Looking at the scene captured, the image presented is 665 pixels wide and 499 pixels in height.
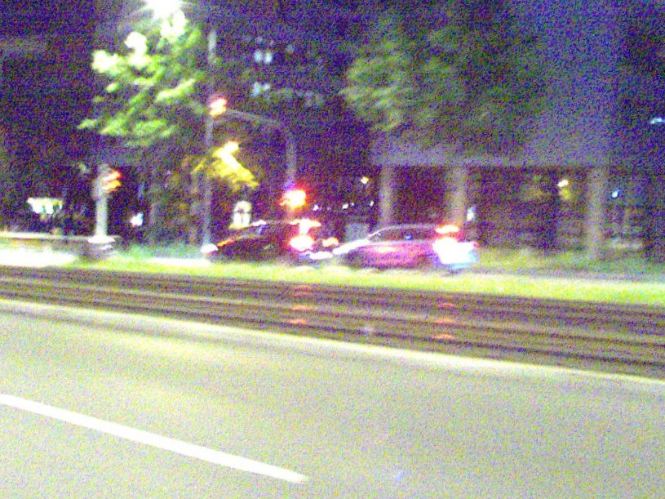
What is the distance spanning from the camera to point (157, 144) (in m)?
40.7

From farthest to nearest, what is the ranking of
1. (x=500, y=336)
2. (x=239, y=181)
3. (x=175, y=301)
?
(x=239, y=181)
(x=175, y=301)
(x=500, y=336)

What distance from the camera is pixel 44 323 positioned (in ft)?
33.7

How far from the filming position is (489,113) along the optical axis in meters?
28.8

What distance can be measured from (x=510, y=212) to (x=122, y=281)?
117 feet

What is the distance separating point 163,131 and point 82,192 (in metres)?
43.8

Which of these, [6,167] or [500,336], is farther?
[6,167]

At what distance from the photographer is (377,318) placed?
11.0 meters

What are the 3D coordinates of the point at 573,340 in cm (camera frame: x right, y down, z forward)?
(267, 98, 945)

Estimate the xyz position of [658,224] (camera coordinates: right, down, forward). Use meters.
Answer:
(17.58, -1.38, 45.85)

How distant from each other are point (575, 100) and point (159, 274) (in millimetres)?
26786

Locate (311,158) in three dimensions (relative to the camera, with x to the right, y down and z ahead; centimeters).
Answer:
(-185, -742, 6805)

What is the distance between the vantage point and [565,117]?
4049 centimetres

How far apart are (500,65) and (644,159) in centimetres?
1734

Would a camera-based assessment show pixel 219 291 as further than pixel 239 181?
No

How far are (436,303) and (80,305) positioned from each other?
18.0 ft

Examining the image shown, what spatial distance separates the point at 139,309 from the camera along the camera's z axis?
11.7 meters

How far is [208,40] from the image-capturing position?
1513 inches

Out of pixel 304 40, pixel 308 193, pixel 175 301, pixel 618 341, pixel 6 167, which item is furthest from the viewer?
pixel 304 40

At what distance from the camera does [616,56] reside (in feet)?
130

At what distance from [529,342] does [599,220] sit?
3246 cm

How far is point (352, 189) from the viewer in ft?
242

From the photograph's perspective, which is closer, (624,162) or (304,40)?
(624,162)
